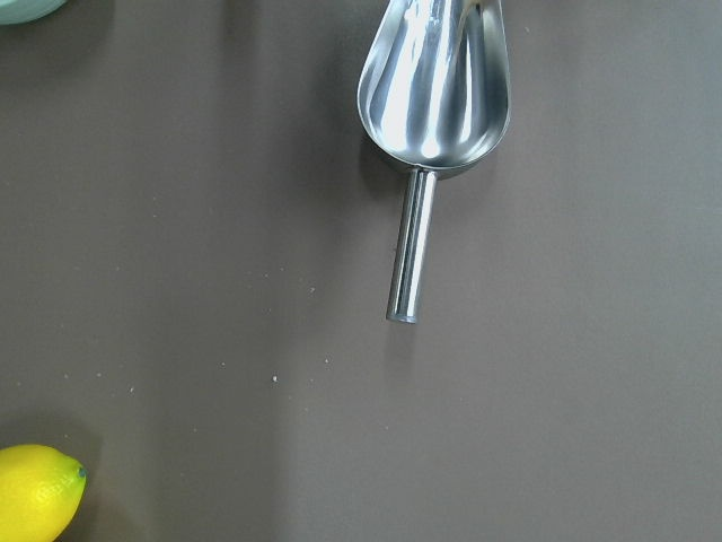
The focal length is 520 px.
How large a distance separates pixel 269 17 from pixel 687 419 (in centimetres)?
41.2

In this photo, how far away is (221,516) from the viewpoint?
1.166ft

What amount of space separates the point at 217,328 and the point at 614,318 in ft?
0.91

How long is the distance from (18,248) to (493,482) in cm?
36.7

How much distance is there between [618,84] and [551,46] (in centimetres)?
5.6

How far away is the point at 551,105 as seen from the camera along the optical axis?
0.38 metres

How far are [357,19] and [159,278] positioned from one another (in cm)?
23.1

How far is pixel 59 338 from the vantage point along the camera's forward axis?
0.36m

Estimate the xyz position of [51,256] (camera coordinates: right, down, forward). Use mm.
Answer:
(-216, -9, 361)

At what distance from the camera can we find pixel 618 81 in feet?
1.24

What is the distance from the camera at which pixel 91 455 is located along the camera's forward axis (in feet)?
1.17

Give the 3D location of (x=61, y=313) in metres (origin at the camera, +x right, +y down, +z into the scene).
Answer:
(-0.208, 0.030, 0.359)

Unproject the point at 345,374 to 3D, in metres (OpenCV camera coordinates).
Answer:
(-0.012, 0.073, 0.362)

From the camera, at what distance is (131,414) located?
357mm

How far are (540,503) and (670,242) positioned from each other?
0.674 feet

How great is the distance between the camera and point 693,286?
14.60 inches

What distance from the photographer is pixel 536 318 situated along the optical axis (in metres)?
0.37

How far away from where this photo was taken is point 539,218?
37.0 centimetres
